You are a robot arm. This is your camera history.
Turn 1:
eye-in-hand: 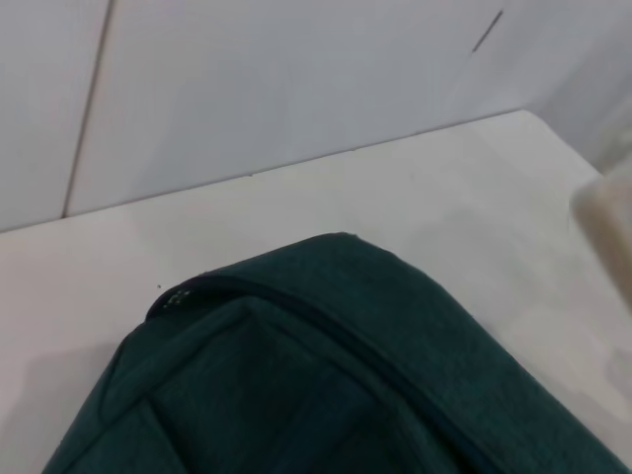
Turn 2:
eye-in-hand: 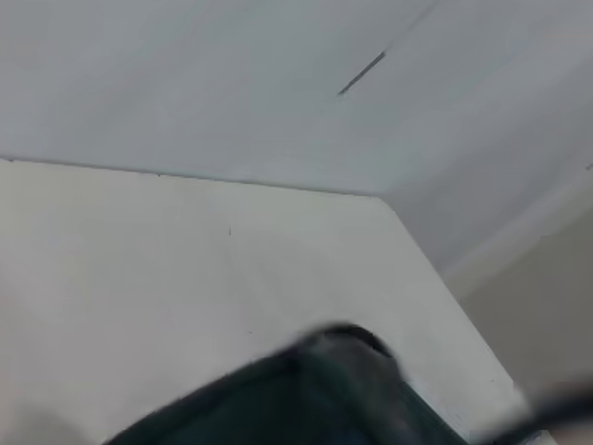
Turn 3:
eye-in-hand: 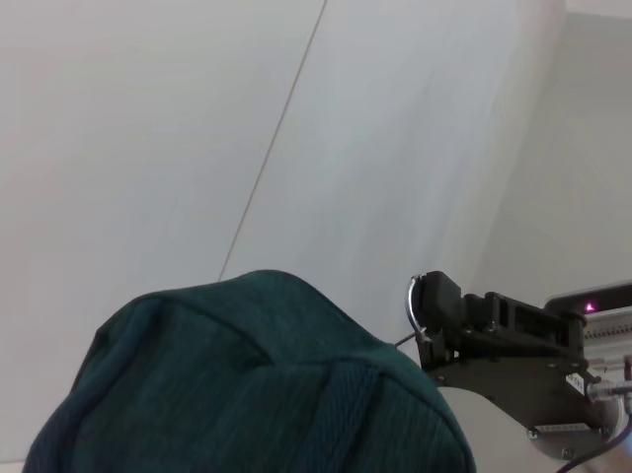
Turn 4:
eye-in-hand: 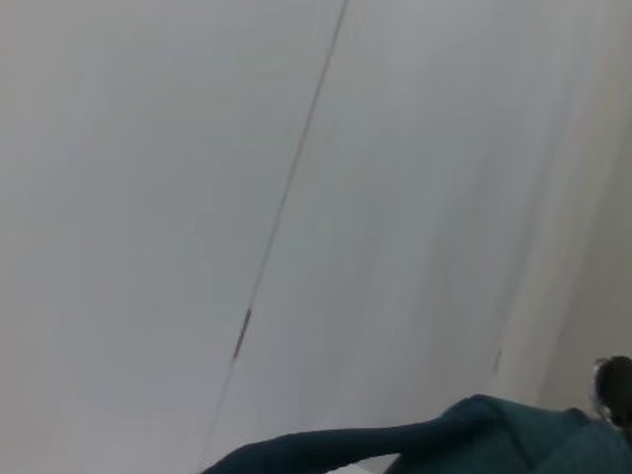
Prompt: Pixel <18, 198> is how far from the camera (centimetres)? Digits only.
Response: 46.9

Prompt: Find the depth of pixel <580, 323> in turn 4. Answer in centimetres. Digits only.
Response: 151.5

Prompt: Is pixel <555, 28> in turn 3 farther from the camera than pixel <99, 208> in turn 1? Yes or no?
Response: yes

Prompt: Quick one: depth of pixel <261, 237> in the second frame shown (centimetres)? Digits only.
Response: 68.0

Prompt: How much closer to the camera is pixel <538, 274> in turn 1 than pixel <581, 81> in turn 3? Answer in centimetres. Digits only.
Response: 91.2

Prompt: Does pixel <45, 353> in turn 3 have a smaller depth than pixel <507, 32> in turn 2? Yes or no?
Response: yes

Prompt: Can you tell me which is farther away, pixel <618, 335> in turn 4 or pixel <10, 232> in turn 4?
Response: pixel <618, 335> in turn 4

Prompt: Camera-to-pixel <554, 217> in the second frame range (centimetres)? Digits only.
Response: 142.7

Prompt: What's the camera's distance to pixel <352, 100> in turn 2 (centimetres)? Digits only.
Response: 67.7

